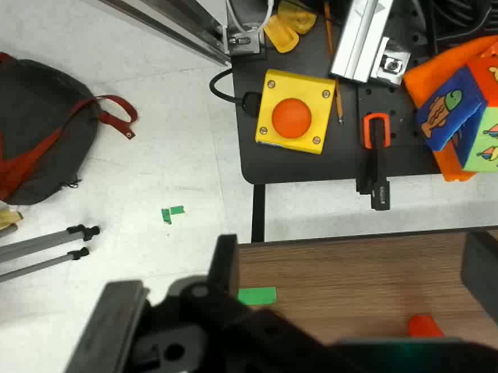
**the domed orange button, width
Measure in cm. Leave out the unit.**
3.9

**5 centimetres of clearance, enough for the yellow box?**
No.

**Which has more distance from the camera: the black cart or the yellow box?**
black cart

